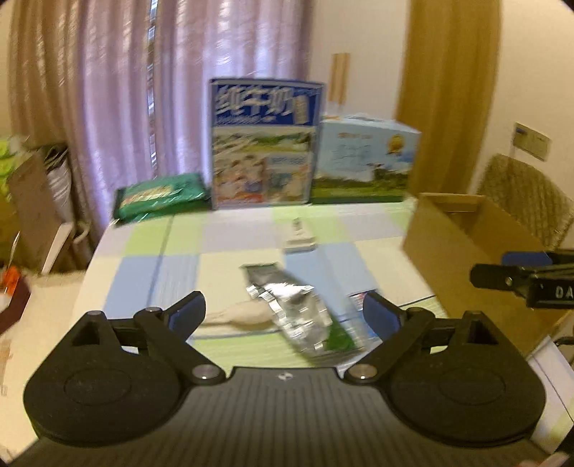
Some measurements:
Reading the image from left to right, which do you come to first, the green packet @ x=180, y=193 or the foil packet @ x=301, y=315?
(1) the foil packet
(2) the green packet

2

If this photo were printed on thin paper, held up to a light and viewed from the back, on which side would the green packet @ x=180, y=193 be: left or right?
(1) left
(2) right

2

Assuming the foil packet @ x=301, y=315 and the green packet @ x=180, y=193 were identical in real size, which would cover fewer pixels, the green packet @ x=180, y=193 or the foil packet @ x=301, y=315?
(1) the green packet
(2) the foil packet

1

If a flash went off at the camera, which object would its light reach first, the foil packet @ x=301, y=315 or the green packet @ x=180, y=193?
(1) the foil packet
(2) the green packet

1

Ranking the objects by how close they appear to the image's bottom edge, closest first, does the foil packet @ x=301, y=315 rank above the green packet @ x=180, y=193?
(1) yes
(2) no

1

